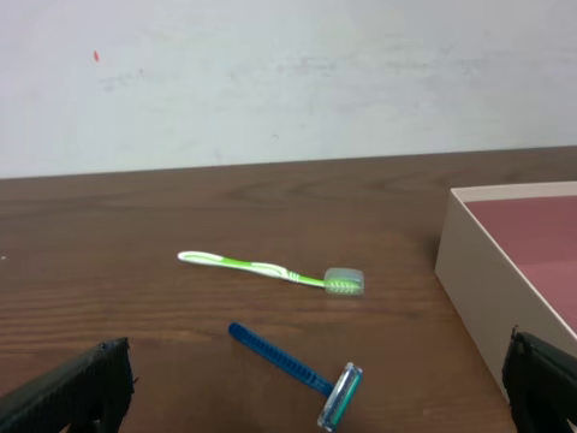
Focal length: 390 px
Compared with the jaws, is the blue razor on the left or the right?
right
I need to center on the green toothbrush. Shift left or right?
right
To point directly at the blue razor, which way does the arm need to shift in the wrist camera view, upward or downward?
down
